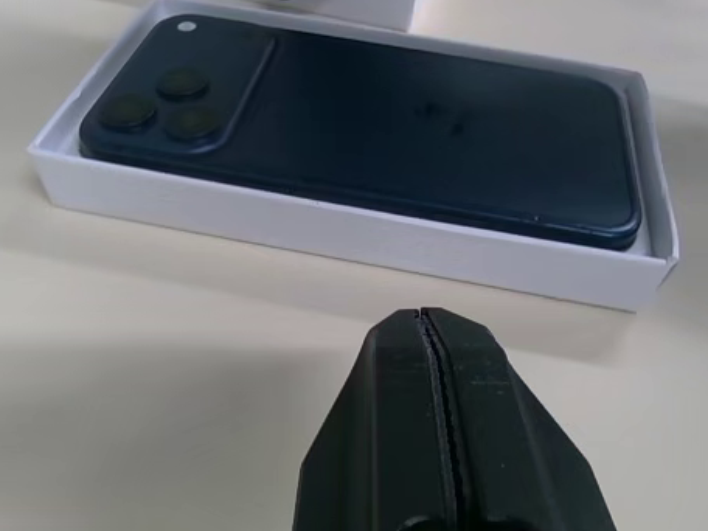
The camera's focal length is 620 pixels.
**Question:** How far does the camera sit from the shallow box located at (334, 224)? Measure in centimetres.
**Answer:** 16.2 cm.

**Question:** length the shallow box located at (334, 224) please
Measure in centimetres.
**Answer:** 17.1 cm.

